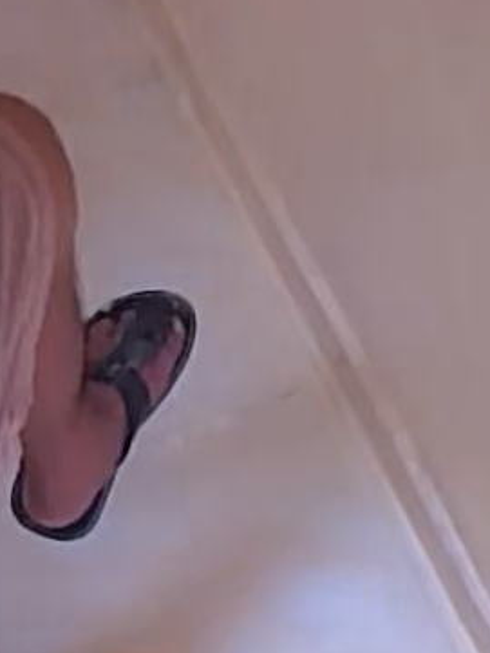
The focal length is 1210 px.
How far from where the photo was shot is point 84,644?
3.611 ft

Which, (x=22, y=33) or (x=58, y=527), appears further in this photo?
(x=22, y=33)

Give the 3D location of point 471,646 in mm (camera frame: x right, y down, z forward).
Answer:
(207, 294, 1104)

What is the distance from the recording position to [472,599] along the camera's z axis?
3.543 feet

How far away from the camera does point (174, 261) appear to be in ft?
4.025

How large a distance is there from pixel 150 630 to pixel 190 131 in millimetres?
485

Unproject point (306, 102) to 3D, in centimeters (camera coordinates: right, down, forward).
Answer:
(5.7, -20.9, 115.3)

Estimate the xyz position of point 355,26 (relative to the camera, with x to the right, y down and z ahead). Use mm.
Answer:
(97, -266, 1103)

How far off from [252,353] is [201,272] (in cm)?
9.6

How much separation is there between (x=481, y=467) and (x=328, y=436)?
6.95 inches

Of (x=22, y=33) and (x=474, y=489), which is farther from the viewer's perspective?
(x=22, y=33)

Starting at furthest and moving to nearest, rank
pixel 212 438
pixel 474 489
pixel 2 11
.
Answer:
1. pixel 2 11
2. pixel 212 438
3. pixel 474 489

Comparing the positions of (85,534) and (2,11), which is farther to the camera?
(2,11)

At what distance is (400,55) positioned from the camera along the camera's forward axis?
1.108m

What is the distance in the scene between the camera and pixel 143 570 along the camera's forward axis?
3.733ft

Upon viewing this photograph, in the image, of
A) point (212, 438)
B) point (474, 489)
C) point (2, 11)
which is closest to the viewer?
point (474, 489)

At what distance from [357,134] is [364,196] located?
0.188 ft

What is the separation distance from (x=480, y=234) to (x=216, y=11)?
31.8 centimetres

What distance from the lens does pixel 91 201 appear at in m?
1.236

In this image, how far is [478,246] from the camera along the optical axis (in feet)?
3.660

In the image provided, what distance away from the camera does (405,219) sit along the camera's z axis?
1152 mm

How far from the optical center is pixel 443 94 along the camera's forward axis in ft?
3.642

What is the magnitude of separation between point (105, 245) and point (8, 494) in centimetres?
27.6
